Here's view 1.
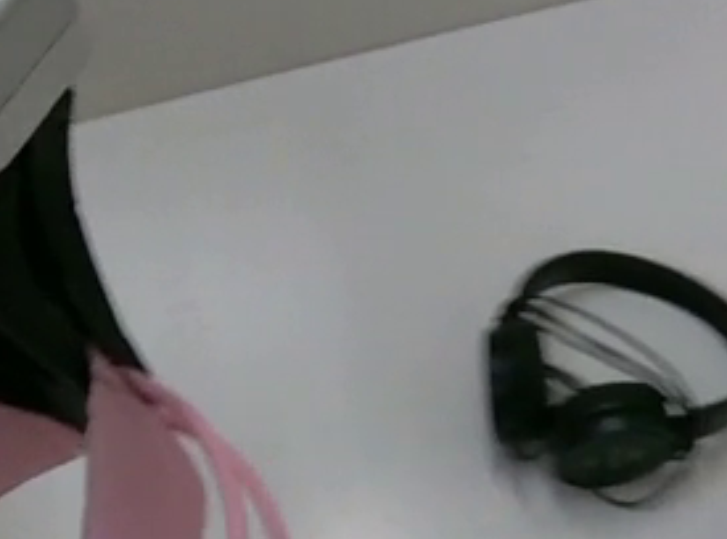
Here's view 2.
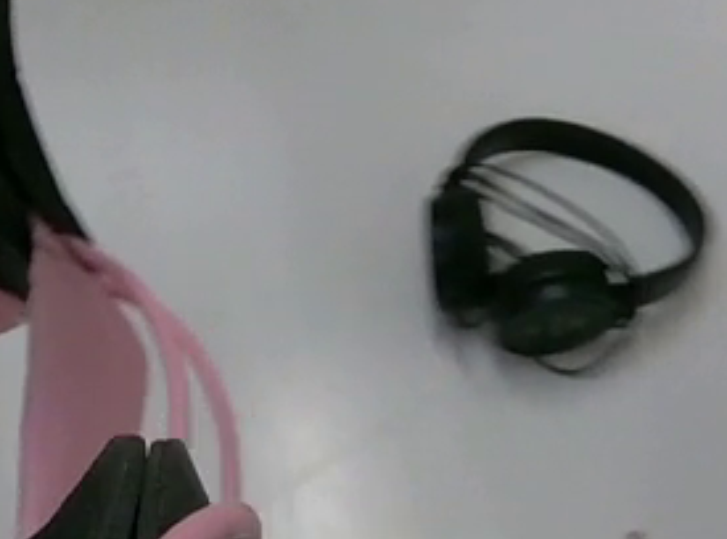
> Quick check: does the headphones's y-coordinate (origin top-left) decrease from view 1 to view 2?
Yes
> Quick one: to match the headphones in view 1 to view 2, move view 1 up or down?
Up
